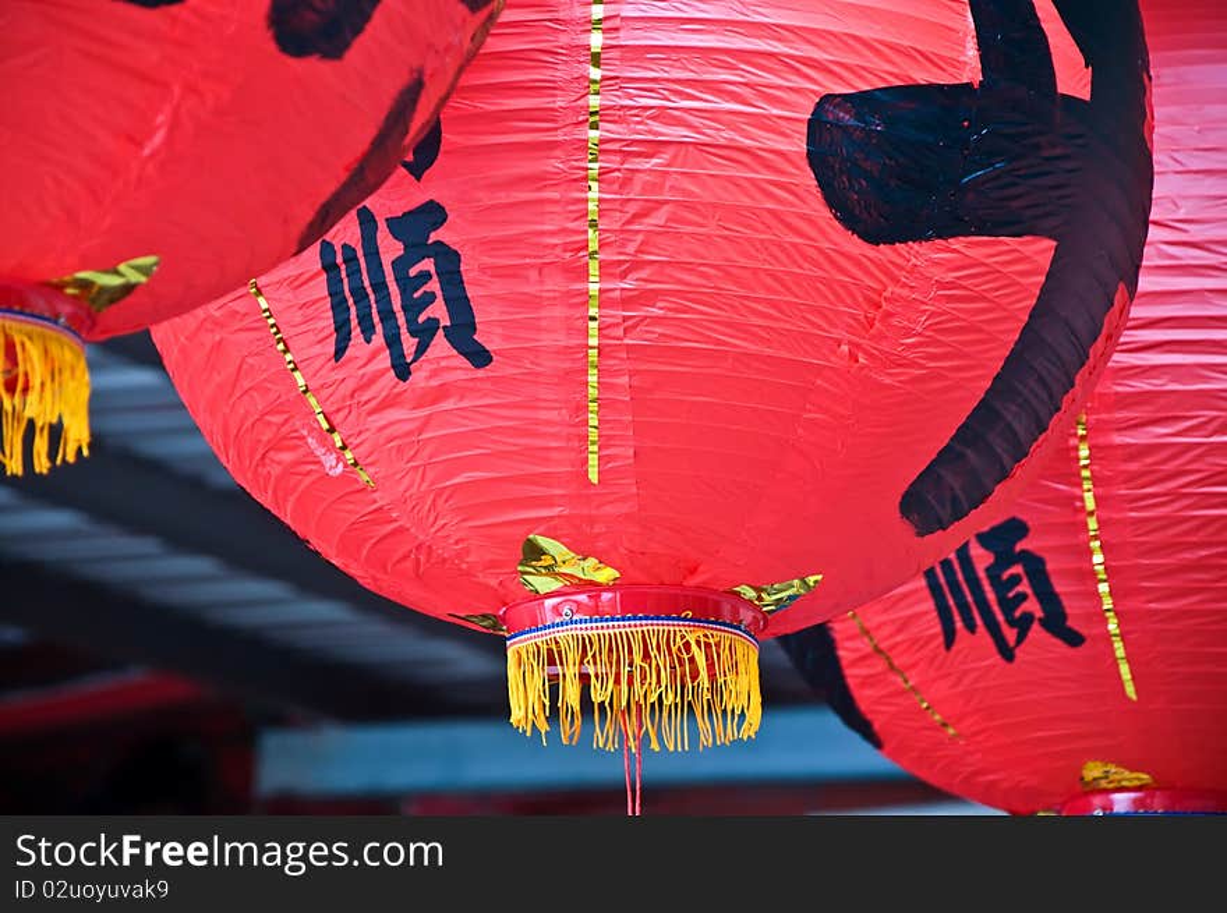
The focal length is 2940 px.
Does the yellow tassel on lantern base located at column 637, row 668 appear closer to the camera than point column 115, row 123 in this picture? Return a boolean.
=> false
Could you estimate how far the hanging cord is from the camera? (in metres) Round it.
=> 2.1 meters
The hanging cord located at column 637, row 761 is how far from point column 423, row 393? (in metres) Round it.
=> 0.3 meters
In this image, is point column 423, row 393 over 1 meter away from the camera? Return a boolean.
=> true
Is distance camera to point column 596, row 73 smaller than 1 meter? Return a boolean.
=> false
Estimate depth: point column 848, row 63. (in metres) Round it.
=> 2.0 meters
